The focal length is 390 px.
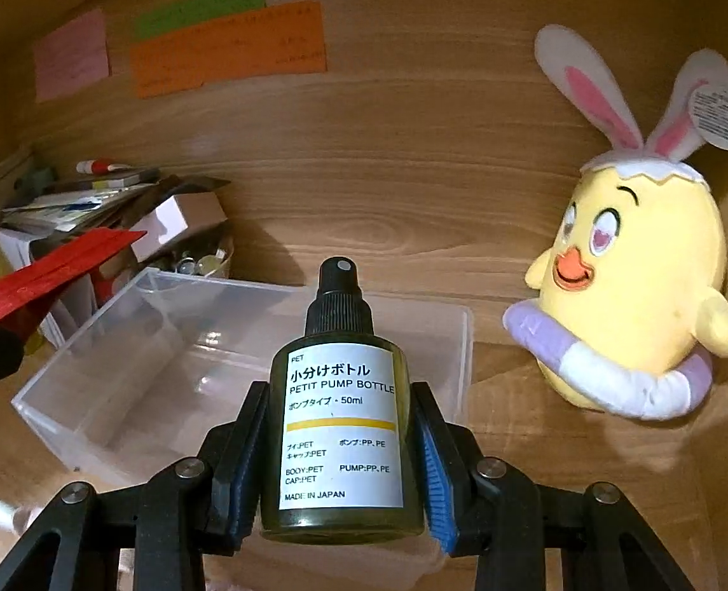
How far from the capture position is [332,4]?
0.824 ft

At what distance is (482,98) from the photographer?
0.902 feet

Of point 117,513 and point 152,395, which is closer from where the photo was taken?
point 117,513

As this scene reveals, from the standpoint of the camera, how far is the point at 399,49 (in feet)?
0.871

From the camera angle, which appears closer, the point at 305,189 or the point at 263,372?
the point at 263,372

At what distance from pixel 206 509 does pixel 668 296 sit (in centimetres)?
23.3

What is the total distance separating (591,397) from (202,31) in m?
0.411

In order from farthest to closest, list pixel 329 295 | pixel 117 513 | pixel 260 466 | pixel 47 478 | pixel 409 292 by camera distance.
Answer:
pixel 409 292 → pixel 47 478 → pixel 329 295 → pixel 260 466 → pixel 117 513

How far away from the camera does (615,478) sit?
20.4 cm

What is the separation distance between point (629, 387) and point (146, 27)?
19.08 inches

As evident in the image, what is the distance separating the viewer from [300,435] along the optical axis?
85 millimetres

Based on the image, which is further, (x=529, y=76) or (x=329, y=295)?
(x=529, y=76)

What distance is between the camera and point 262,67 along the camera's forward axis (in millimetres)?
290

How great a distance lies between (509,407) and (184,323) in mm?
274

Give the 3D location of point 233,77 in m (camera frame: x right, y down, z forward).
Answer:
(-0.114, -0.197, 0.299)

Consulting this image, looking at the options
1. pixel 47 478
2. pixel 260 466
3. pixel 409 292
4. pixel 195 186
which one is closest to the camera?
pixel 260 466

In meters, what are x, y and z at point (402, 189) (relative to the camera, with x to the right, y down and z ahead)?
(0.035, -0.093, 0.334)

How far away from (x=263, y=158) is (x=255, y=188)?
0.033 m

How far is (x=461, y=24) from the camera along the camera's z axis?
244 mm

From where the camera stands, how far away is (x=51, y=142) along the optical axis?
0.359 metres

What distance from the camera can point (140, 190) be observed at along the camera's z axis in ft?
1.040

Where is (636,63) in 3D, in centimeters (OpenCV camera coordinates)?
(22.4, -18.5, 21.8)

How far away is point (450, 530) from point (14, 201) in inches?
21.47
